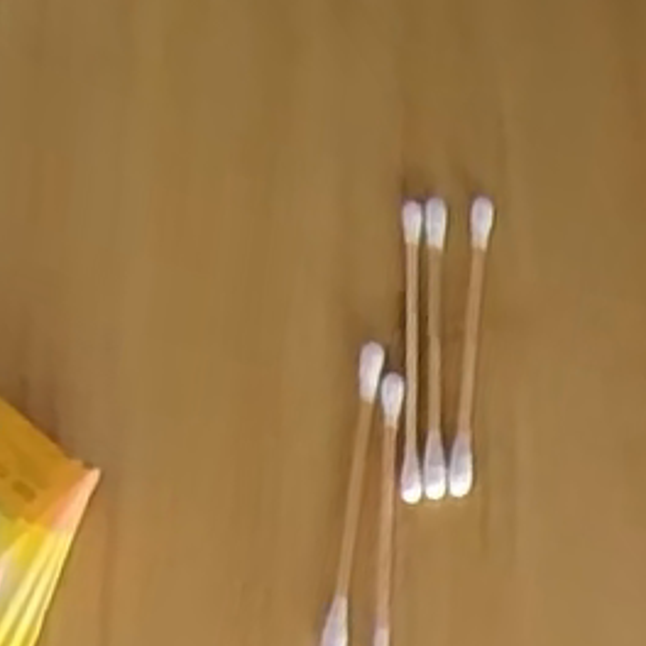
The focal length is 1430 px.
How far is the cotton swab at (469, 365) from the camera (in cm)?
30.8
